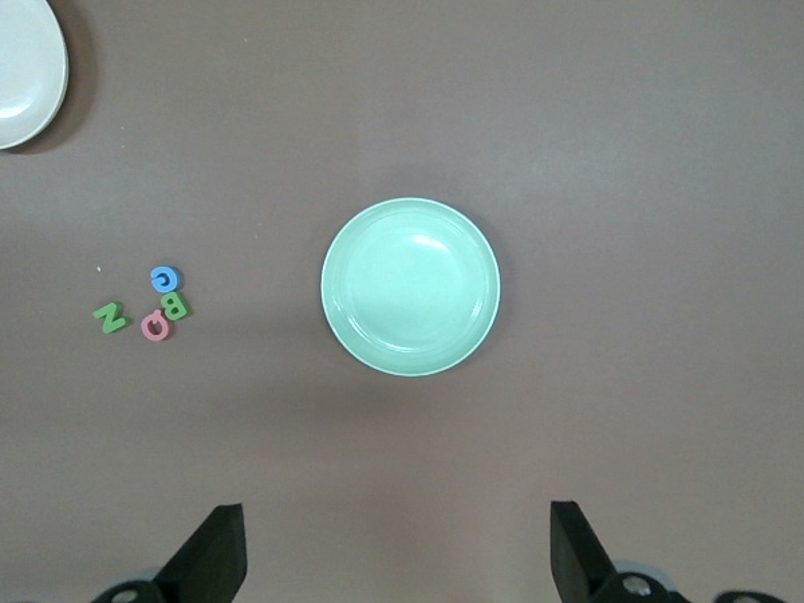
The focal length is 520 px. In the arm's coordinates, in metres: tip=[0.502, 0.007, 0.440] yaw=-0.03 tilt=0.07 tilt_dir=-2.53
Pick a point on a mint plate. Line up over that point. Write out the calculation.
Mint plate: pixel (412, 287)
Spot straight below the gripper: (441, 314)
Error right in the picture ≈ -0.033 m
Error up in the picture ≈ 0.031 m
Picture right, in the arm's axes = (cos(yaw), sin(yaw)) = (cos(-0.03), sin(-0.03)) = (1.000, -0.030)
Picture up, in the arm's axes = (-sin(yaw), cos(yaw)) = (0.030, 1.000)
Move = error right × picture right + error up × picture up = -0.033 × (1.000, -0.030) + 0.031 × (0.030, 1.000) = (-0.032, 0.032) m
Goal = tip + move = (0.502, 0.007) + (-0.032, 0.032) = (0.470, 0.039) m
Distance to move = √((-0.032)² + 0.032²) = 0.045 m
Lined up before moving (within 0.02 m)? 0.045 ≥ 0.02, so no
